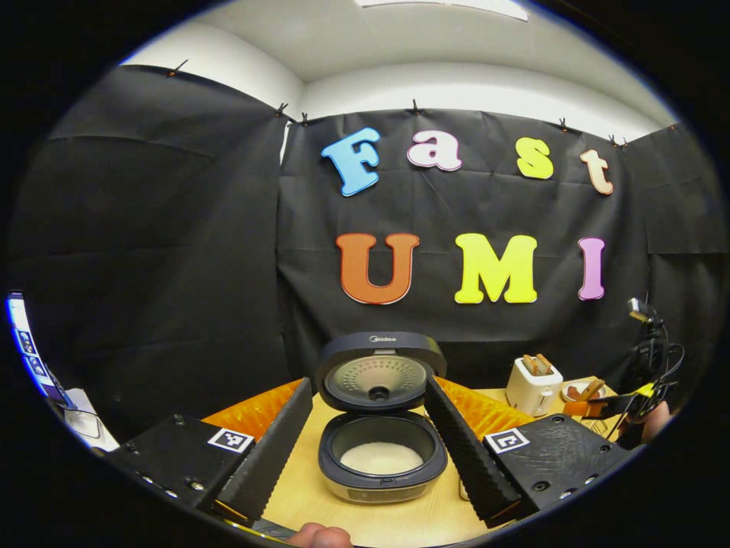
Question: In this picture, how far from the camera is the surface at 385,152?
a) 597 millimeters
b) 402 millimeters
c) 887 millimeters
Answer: c) 887 millimeters

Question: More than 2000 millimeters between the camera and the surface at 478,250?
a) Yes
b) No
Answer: b) No

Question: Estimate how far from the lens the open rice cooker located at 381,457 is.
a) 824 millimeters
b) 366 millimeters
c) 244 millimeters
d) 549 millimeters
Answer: b) 366 millimeters

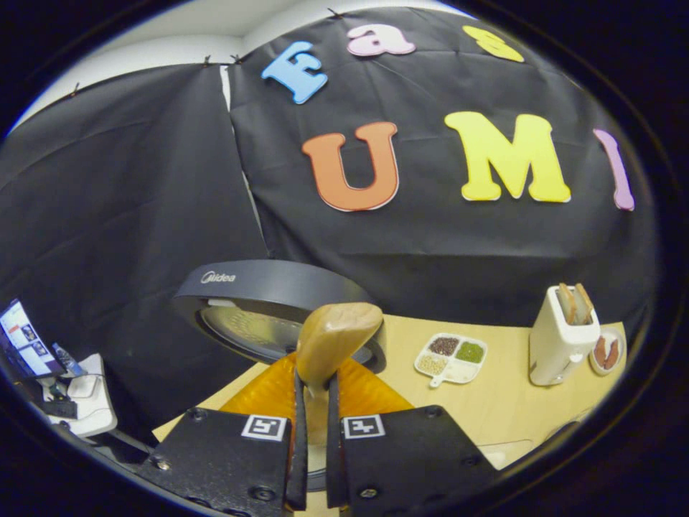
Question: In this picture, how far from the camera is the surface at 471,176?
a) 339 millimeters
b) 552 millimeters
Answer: b) 552 millimeters

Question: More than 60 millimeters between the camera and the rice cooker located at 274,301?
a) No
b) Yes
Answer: b) Yes

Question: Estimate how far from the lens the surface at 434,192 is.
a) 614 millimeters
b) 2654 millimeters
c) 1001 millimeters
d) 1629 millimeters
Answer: a) 614 millimeters

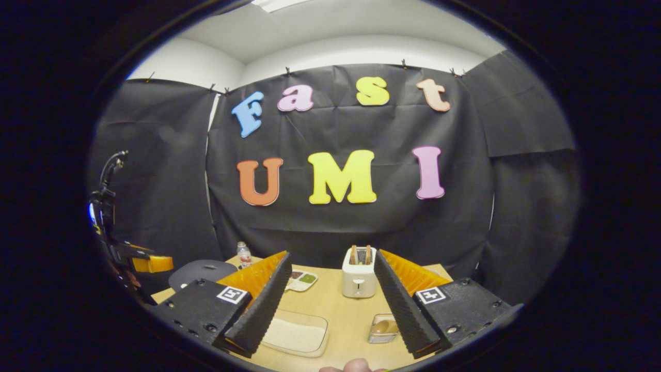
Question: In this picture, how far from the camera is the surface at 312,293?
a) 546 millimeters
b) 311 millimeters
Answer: a) 546 millimeters

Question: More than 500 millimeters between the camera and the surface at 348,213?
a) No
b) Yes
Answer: b) Yes

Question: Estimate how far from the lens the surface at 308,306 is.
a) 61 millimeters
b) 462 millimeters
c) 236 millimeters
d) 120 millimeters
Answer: b) 462 millimeters

